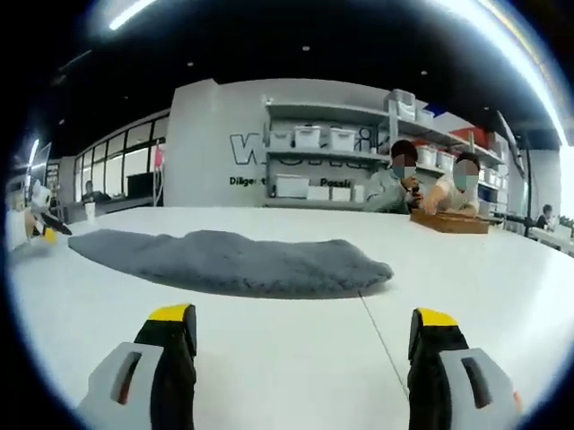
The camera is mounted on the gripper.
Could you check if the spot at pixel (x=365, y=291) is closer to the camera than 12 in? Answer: Yes.
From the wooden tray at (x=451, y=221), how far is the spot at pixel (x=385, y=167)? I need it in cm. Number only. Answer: 223.7
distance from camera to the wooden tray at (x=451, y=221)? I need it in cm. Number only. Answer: 53.2
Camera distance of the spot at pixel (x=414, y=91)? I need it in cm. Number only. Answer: 214.3
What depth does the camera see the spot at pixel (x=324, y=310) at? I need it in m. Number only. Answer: 0.179
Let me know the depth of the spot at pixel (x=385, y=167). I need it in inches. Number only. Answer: 97.8
